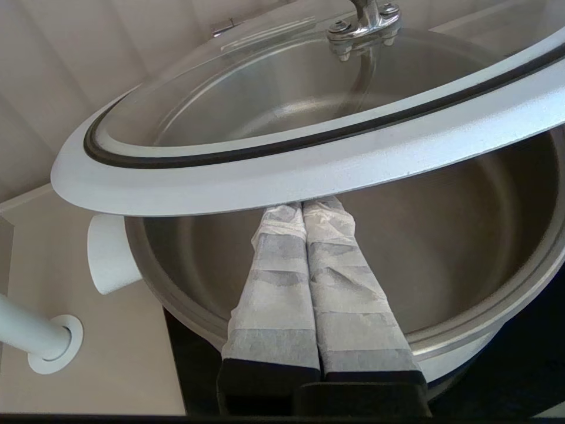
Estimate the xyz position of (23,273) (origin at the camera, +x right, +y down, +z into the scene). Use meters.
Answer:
(-0.291, 0.069, 0.414)

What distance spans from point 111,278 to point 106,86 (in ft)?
0.88

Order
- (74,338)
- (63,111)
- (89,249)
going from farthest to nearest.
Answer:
(63,111) → (74,338) → (89,249)

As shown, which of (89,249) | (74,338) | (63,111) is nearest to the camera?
(89,249)

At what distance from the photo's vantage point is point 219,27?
1.468 ft

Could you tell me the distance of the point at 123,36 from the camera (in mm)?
417

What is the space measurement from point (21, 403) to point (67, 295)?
0.340 ft

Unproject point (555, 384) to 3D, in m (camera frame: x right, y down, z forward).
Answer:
(0.198, 0.126, 0.280)

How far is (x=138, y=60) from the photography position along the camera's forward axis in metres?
0.44

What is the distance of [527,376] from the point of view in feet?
0.94

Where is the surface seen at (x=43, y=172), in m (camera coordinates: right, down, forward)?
(-0.308, -0.051, 0.480)

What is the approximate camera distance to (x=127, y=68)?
440 millimetres

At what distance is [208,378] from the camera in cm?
31.5

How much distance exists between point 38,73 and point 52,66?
0.059 feet

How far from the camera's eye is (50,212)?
462mm

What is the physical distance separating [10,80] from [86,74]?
0.255 ft

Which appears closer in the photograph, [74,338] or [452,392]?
[452,392]

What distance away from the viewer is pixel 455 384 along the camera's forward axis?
288mm

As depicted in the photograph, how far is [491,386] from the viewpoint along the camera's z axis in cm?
28.5

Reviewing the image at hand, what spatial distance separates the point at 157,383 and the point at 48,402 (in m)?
0.10

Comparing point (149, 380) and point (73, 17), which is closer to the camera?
point (149, 380)

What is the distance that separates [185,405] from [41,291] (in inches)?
8.40

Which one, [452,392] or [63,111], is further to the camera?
[63,111]
